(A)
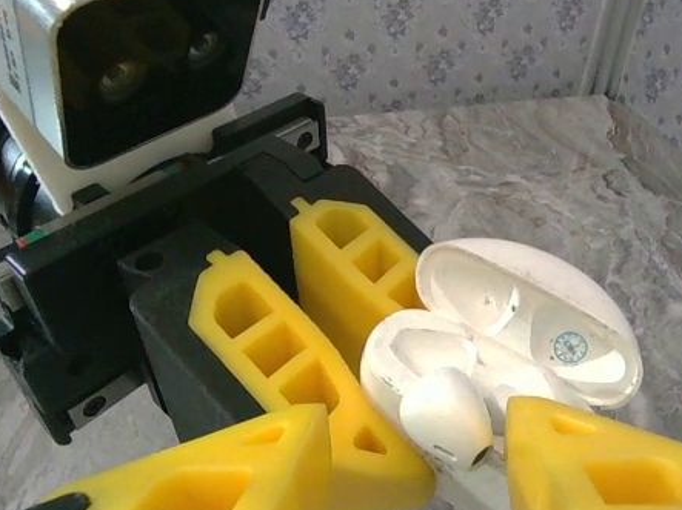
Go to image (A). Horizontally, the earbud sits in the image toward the right.
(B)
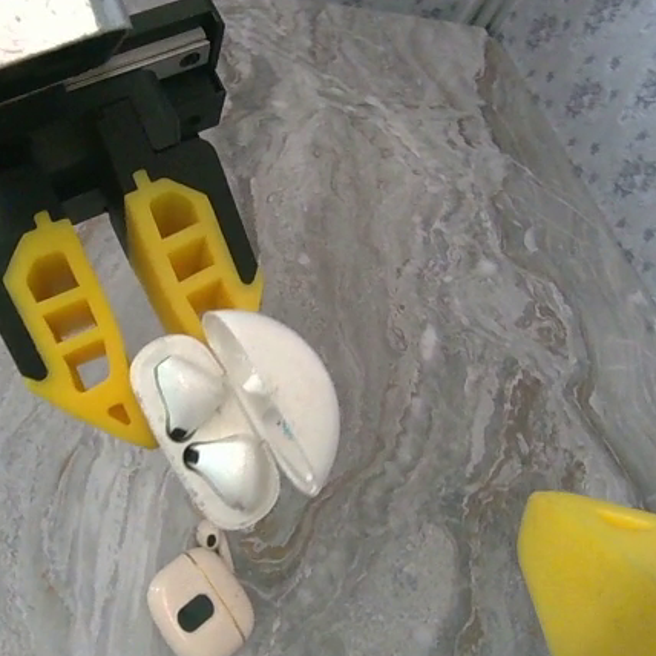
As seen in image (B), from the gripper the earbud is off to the left.
